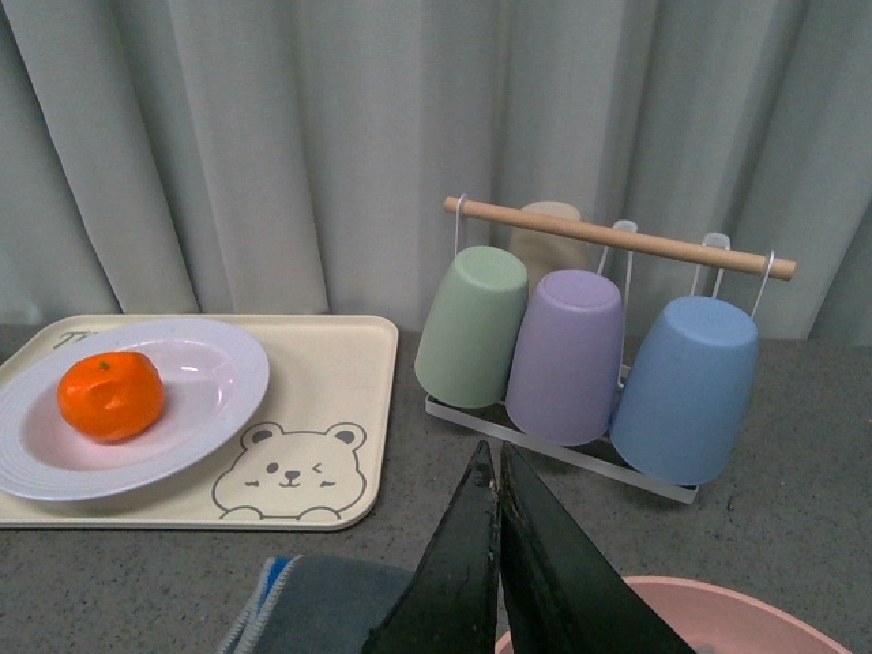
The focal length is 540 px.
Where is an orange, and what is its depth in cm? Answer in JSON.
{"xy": [111, 394], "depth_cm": 42.6}
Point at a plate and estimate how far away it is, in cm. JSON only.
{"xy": [213, 367], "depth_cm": 52.5}
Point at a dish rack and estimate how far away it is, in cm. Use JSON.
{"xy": [713, 255], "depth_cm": 36.9}
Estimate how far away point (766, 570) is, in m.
0.36
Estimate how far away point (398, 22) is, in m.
0.43
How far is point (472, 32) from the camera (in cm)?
44.1
